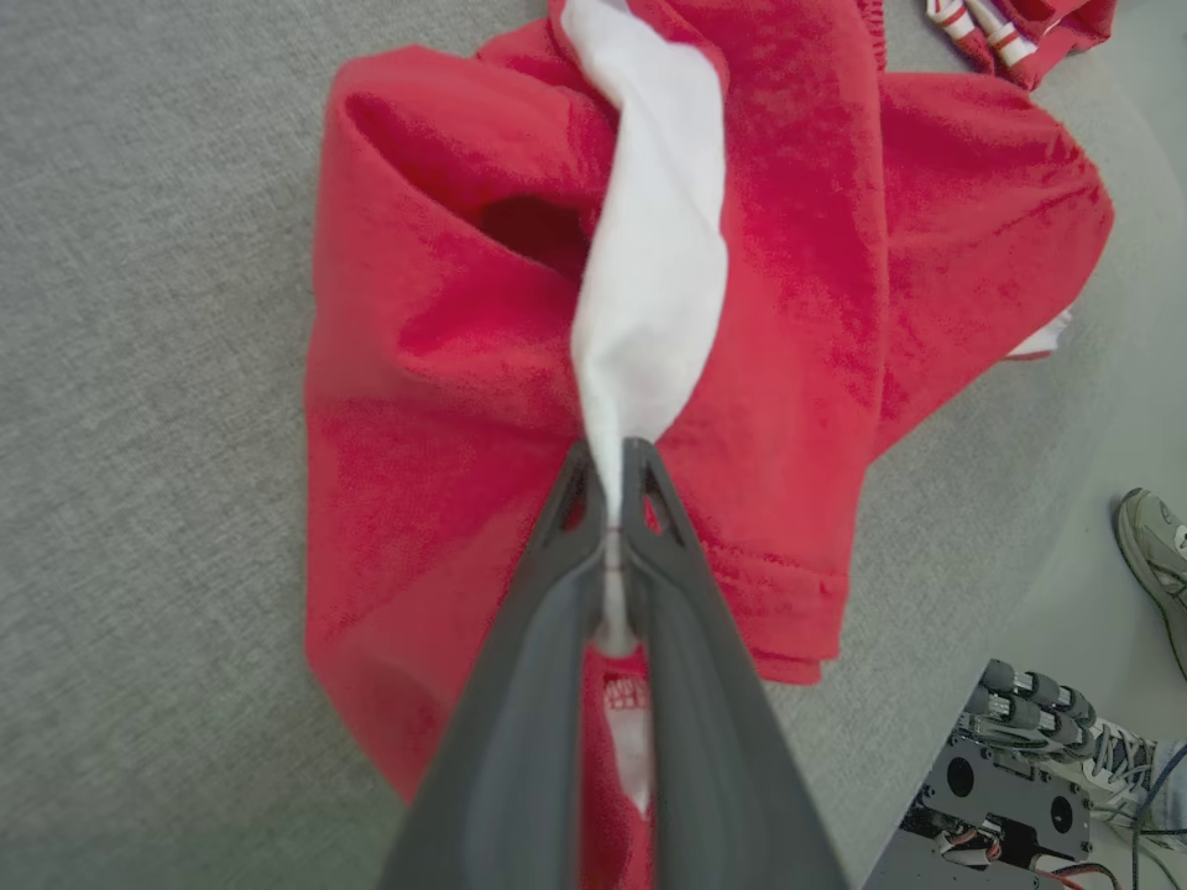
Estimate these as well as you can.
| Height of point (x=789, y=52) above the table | 2 inches |
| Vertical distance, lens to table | 5 inches |
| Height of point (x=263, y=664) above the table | 0 inches |
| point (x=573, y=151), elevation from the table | 2 inches |
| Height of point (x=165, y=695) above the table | 0 inches |
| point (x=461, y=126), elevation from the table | 2 inches |
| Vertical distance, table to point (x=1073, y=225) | 2 inches |
